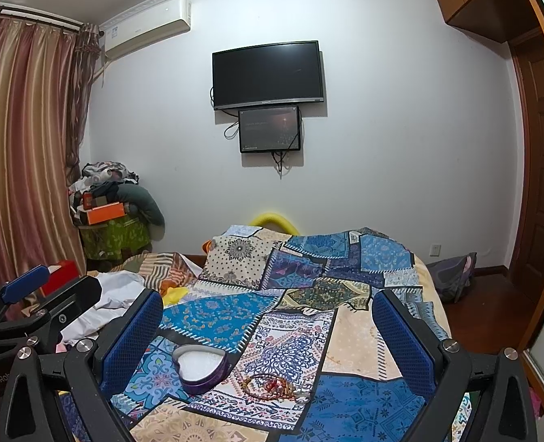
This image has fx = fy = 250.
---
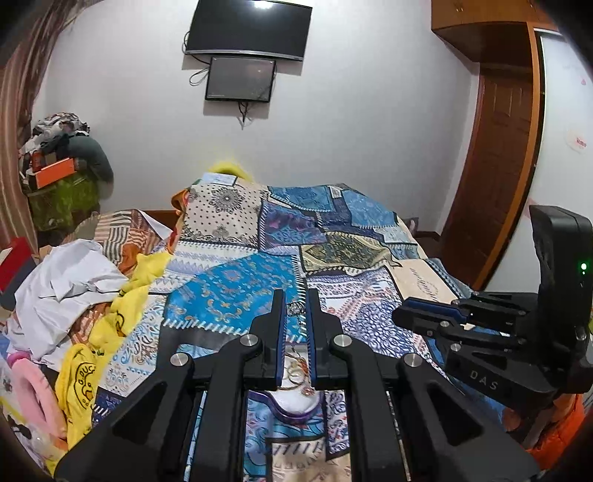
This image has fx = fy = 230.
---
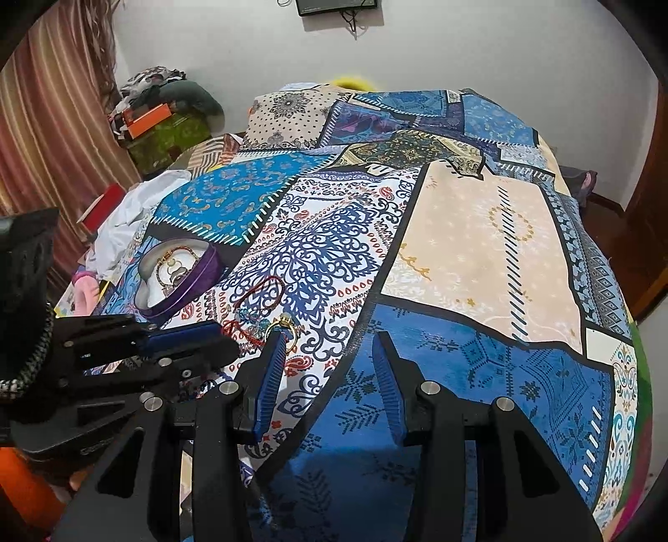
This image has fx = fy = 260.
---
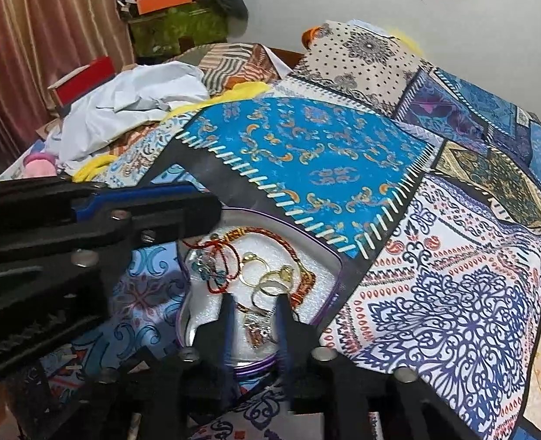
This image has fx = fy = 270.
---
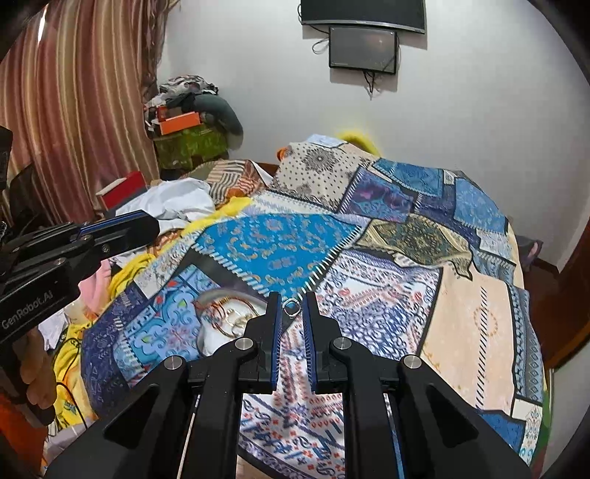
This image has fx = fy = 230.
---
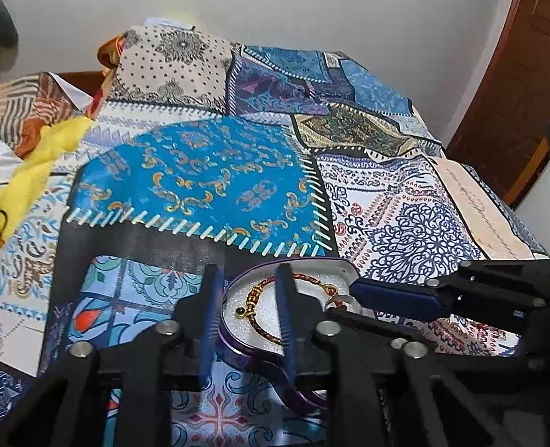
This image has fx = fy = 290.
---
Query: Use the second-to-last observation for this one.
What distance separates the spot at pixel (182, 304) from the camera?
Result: 0.29 meters.
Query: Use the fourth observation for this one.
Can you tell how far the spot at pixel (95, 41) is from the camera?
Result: 1.09 meters.
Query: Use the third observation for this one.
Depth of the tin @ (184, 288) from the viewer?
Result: 0.21 meters.
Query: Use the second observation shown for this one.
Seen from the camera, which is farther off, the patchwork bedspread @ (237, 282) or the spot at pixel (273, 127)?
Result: The spot at pixel (273, 127).
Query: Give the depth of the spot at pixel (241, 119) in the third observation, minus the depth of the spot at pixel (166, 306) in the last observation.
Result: 1.27 meters.
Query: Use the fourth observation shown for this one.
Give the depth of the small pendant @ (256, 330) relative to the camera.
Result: 0.13 meters.
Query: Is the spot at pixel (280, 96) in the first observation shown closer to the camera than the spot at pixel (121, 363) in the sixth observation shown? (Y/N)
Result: N.
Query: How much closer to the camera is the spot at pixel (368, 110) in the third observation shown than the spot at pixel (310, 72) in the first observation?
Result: 0.83 meters.
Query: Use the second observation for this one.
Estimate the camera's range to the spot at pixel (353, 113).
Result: 1.38 meters.
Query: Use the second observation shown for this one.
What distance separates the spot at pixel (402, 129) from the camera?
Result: 1.50 meters.
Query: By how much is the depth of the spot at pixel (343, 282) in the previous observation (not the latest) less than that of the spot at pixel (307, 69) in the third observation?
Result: 0.77 meters.
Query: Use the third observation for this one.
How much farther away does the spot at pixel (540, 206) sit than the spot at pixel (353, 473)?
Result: 0.14 meters.
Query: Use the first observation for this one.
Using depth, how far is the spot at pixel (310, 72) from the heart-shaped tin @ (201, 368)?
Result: 1.61 meters.
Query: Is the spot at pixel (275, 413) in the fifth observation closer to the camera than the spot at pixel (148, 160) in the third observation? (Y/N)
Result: Y.
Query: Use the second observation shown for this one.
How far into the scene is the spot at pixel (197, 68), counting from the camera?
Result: 1.01 meters.
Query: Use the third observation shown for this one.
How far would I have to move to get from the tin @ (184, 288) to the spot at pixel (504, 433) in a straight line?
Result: 0.24 meters.
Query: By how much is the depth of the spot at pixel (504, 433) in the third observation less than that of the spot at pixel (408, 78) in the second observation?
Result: 1.23 meters.
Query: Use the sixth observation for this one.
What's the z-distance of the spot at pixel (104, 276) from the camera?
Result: 0.16 meters.
